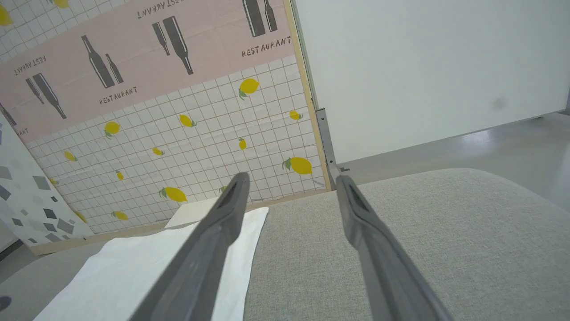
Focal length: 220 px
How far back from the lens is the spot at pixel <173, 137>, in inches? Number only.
34.8
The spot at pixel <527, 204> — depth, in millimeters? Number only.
275
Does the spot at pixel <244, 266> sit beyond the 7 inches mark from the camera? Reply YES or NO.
YES
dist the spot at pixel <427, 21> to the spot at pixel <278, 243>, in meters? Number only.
1.012
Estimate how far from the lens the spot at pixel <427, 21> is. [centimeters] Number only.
83.4
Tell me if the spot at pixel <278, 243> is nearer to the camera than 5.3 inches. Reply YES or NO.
NO
